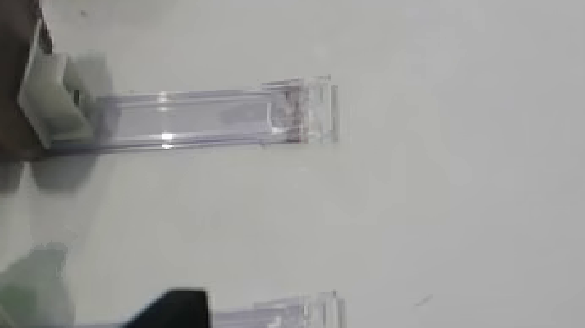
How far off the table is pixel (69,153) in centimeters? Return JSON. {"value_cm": 0.0}
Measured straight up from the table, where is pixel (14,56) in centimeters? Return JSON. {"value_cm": 5.2}
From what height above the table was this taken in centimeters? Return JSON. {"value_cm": 31.9}
